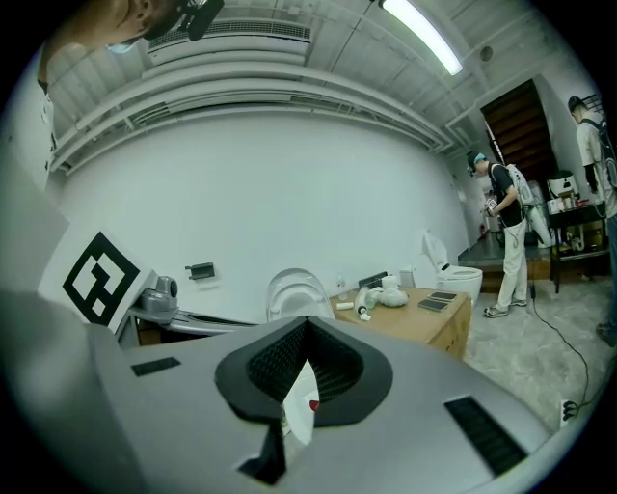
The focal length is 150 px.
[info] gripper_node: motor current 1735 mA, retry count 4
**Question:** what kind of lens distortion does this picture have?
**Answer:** strong fisheye, with dark corners

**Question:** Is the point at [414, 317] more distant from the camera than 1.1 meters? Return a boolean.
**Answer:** False

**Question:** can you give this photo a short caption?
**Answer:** fisheye view of a white-walled room with a toilet

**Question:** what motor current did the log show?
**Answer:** 1735 mA

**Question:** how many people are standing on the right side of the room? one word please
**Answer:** two

